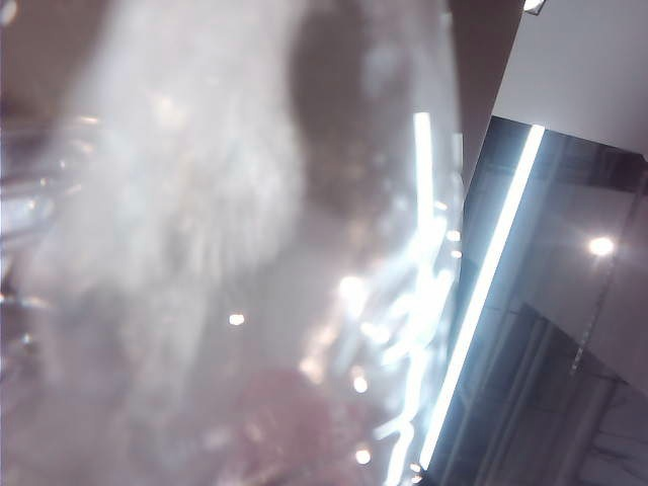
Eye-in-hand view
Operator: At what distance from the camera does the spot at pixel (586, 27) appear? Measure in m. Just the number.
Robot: 1.41
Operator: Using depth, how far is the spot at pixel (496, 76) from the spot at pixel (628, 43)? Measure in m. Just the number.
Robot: 1.29
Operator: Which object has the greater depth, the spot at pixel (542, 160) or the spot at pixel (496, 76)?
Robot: spot at pixel (542, 160)
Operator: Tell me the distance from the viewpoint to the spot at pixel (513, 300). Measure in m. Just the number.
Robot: 2.68
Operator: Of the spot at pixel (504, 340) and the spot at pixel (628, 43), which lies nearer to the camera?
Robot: spot at pixel (628, 43)
